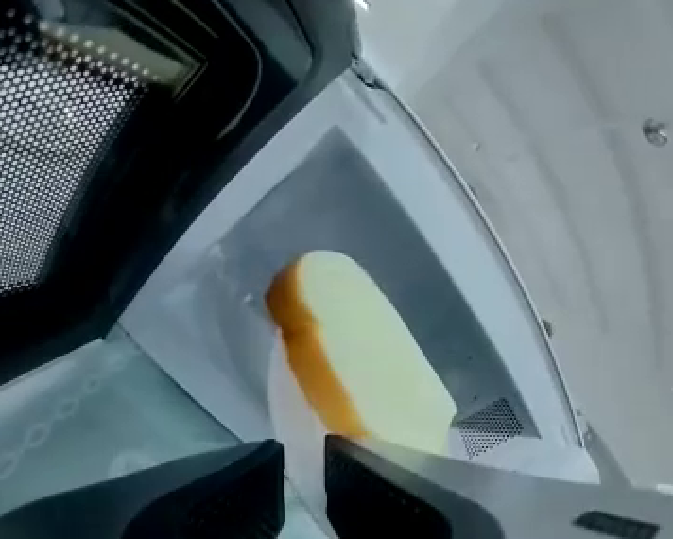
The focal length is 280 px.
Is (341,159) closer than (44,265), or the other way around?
(44,265)

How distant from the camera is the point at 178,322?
7.27 inches

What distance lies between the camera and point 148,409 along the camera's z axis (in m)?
0.174

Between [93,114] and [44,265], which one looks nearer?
[93,114]

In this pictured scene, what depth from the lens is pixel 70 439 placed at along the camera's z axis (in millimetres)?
114

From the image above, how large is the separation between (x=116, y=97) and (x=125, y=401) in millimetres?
198

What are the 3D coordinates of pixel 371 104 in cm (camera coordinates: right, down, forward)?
(1.9, -8.5, 14.0)

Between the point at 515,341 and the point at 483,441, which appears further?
the point at 483,441

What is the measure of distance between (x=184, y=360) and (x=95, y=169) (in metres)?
0.156

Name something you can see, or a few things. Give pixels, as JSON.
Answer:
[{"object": "food", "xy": [354, 347]}]

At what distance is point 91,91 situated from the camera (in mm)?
62

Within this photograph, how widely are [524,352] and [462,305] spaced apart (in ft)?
0.197

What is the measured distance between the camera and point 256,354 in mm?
195

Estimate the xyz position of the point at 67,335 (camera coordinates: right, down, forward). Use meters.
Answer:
(-0.165, 0.037, 0.128)

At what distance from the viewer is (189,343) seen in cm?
19.0

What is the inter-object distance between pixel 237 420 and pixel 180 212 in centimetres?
17.4

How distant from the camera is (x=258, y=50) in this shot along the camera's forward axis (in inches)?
3.34

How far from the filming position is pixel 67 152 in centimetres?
7.0
